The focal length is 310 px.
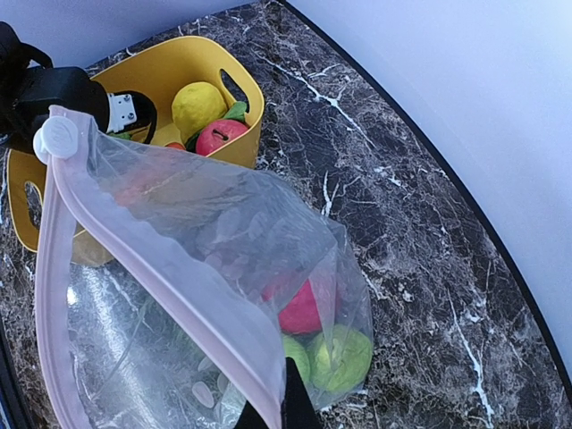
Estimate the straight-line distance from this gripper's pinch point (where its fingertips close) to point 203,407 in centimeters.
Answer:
16.5

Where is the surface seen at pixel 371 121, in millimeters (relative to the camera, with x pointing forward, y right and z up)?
(443, 144, 143)

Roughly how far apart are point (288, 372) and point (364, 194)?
1.124ft

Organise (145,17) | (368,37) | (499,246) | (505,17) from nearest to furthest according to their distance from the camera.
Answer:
(505,17) < (499,246) < (368,37) < (145,17)

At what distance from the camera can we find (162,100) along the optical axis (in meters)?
0.415

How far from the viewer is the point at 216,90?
37.7 cm

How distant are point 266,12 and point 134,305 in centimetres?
61.0

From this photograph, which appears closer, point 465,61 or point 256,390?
point 256,390

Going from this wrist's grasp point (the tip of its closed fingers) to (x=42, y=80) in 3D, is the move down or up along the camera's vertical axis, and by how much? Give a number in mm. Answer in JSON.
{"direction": "up", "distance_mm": 158}

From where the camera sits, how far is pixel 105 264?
24.0 centimetres

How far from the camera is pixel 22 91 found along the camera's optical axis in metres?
0.171

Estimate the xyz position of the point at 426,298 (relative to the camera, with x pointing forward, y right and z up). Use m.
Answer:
(0.344, 0.187, -0.104)

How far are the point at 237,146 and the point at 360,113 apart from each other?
244mm

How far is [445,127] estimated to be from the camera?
0.410 metres

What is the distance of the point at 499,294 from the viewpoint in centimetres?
34.4

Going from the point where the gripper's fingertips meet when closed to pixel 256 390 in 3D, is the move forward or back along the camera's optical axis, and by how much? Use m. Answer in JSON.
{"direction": "back", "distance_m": 0.025}

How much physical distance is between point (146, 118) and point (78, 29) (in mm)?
374

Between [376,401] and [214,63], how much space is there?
467 mm

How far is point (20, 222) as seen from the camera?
252 millimetres

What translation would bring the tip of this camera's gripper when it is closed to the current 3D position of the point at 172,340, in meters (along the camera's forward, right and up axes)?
(0.131, -0.086, -0.050)

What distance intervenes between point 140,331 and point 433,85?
48.5cm

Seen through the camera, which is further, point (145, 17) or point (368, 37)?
point (145, 17)

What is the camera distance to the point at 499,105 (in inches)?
12.06

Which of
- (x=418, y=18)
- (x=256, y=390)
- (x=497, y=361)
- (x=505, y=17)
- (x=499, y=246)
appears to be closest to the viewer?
(x=256, y=390)

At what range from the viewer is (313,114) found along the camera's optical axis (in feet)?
1.458

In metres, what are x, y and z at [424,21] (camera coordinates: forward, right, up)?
(0.340, 0.209, 0.273)

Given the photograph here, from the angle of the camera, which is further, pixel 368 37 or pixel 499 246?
pixel 368 37
